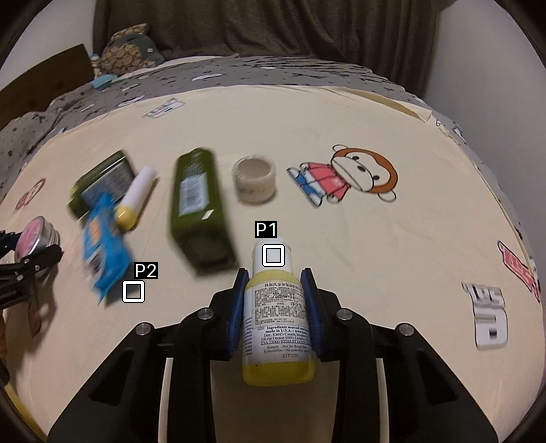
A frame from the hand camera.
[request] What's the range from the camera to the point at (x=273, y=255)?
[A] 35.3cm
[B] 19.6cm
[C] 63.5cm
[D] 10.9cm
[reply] D
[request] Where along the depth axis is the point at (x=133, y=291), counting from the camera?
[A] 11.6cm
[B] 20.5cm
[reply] A
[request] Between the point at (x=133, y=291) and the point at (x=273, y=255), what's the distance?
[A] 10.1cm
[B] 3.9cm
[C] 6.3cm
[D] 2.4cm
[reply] A
